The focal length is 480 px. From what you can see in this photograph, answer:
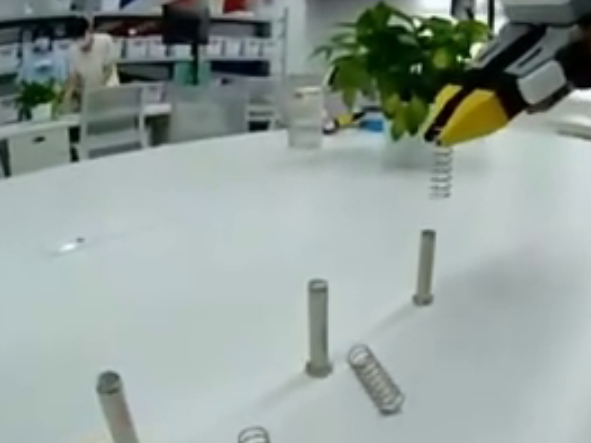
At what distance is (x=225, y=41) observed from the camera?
6.03 meters

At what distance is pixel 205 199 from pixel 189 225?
0.432 ft

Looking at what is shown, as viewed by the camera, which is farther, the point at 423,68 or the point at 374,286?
the point at 423,68

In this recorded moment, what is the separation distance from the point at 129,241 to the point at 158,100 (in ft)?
9.85

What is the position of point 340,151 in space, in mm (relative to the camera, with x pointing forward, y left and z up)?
(1104, -102, 163)

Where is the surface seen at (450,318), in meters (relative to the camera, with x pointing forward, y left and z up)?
(0.335, -0.114, -0.072)

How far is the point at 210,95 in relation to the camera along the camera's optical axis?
3266 mm

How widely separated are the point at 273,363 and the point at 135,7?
6202 mm

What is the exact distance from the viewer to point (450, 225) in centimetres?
55.5

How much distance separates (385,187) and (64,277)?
50.6 centimetres

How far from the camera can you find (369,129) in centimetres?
155.0

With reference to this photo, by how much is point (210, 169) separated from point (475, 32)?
562mm

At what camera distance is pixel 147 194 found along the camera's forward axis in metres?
0.73

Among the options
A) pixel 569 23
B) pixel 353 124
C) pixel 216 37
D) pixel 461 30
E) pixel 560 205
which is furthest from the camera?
pixel 216 37

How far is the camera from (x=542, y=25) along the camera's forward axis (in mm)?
300

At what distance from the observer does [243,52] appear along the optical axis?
618.1 cm

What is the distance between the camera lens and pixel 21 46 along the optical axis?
4.49 m

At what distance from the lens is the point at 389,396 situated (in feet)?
0.79

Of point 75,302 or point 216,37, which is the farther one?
point 216,37

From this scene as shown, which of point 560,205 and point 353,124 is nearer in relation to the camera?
point 560,205

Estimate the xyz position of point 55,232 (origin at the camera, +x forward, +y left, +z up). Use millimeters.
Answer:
(561, 313, -10)

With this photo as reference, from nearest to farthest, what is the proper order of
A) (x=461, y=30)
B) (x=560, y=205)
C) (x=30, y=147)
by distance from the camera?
(x=560, y=205)
(x=461, y=30)
(x=30, y=147)

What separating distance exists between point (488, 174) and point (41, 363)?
0.83 meters
